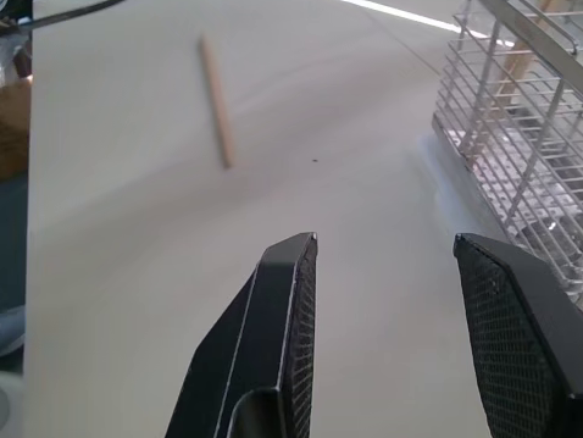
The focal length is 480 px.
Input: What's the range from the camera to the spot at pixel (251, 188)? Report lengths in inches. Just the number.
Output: 14.5
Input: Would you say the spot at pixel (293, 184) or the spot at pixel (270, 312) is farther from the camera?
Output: spot at pixel (293, 184)
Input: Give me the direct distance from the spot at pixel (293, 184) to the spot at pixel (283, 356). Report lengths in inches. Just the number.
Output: 12.3
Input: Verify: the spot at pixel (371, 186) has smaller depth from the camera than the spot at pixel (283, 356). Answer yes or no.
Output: no
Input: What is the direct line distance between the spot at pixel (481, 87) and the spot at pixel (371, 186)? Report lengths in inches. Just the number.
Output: 4.2
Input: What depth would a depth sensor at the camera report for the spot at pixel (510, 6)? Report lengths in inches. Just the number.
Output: 10.1
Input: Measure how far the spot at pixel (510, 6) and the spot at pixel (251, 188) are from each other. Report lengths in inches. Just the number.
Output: 8.3
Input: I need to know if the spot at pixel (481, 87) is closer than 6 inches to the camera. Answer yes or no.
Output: no
